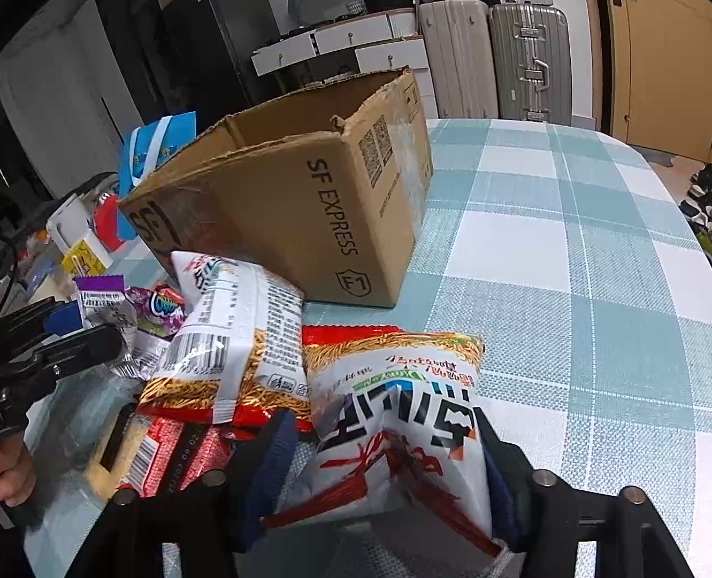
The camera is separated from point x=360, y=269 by 18.6 cm.
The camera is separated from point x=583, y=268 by 18.5 cm.
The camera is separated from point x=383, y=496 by 8.7 cm.
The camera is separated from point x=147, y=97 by 213.2 cm.
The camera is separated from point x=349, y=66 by 165.3 cm.
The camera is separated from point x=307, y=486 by 8.5 cm.
